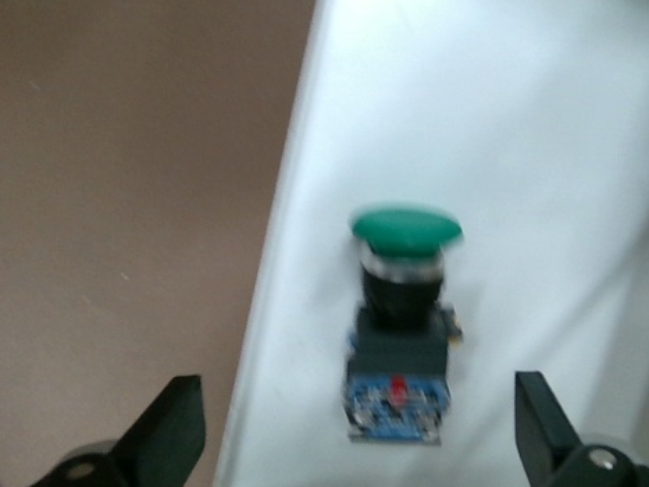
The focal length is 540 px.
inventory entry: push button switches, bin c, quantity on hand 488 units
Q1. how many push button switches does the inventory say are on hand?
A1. the inventory lists 488 units on hand.

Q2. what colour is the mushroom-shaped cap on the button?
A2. green

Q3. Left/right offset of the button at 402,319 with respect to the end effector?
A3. right 1.6 cm

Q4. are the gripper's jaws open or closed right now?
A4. they're open

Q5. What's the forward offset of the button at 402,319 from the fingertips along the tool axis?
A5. approx. 9.5 cm

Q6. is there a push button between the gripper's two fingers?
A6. yes, there is

